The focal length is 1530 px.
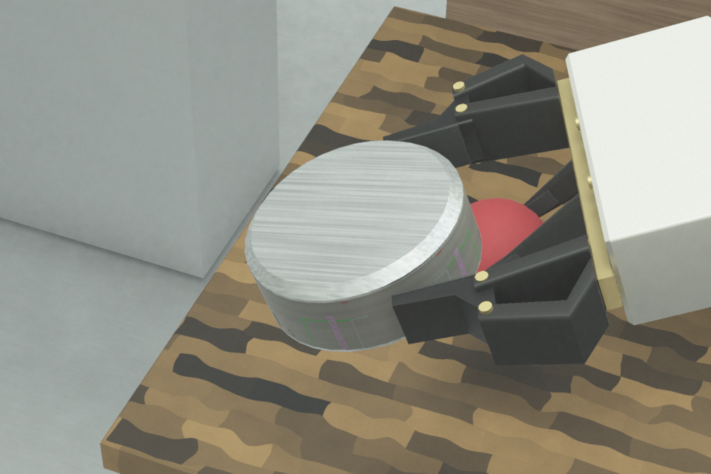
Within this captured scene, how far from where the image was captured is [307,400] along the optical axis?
100.6 cm

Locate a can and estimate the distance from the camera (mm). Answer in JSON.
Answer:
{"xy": [359, 241], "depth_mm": 547}

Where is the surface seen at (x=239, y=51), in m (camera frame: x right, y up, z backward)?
(-0.148, 0.236, -1.941)

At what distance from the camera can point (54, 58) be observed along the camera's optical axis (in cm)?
187.7

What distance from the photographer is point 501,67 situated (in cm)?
60.6

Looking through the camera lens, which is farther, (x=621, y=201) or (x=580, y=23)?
(x=580, y=23)

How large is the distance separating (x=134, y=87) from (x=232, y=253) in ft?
2.610

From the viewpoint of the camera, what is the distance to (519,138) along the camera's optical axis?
595mm

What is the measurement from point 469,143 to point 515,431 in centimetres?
42.8

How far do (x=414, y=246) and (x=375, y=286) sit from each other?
0.020 metres

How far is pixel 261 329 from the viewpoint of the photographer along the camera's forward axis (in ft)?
3.452

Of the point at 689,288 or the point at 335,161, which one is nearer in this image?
the point at 689,288

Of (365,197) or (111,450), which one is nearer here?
(365,197)

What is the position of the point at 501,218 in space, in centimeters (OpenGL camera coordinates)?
(8.3, 1.0, -87.2)

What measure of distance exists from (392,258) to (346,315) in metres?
0.026

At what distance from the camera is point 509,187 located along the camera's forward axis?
1.167 m

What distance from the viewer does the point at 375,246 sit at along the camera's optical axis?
1.779ft

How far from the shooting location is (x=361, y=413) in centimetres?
99.8
